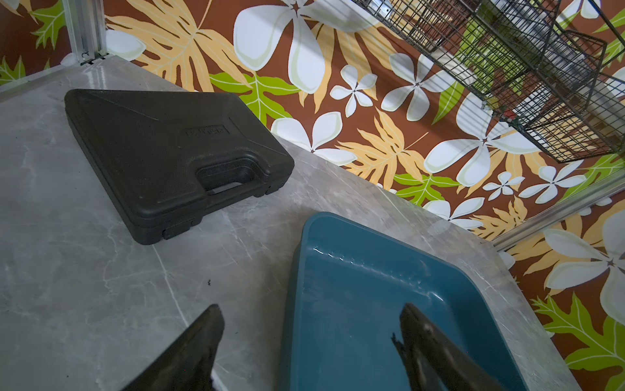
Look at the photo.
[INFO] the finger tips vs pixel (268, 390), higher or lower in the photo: higher
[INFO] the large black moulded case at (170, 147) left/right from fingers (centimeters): left: 16.8
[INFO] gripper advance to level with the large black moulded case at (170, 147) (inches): 7.7
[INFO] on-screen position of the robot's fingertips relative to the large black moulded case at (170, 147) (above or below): below
